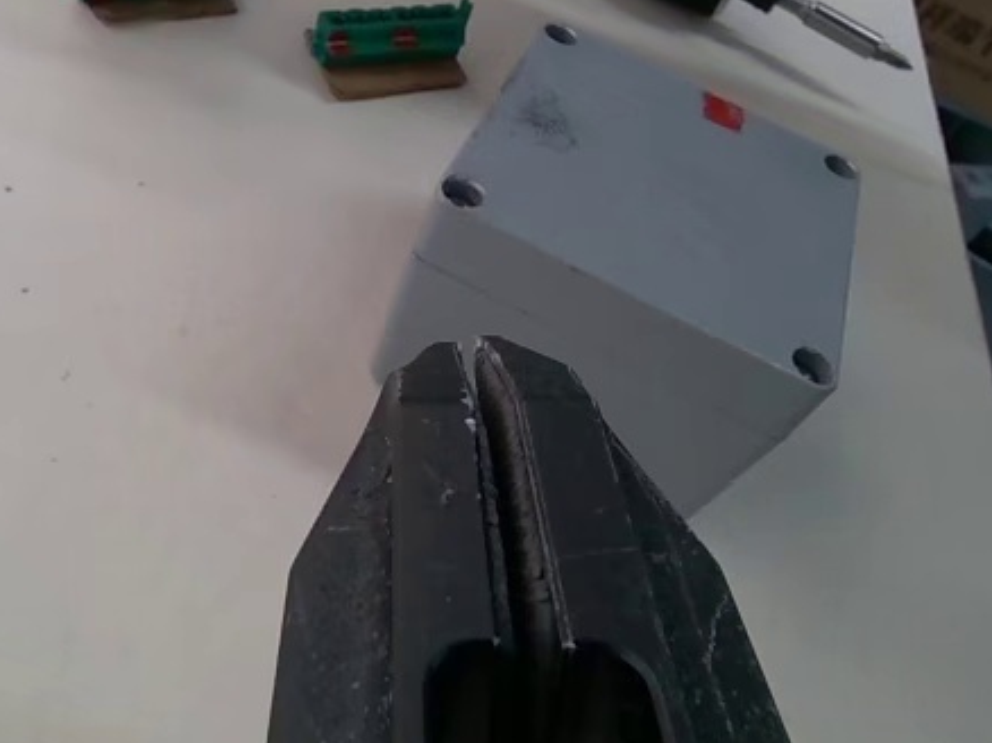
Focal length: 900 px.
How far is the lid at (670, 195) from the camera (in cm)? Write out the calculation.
Physical span ≈ 7.6 cm
Edges: (493, 109), (847, 281)
Span in pixels = √((847 − 493)² + (281 − 109)²) = 394 px
Depth = focal length × physical span ÷ span in pixels = 900 × 7.6 ÷ 394 = 17.4 cm
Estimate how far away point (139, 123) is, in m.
0.228
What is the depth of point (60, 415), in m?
0.176
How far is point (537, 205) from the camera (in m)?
0.163
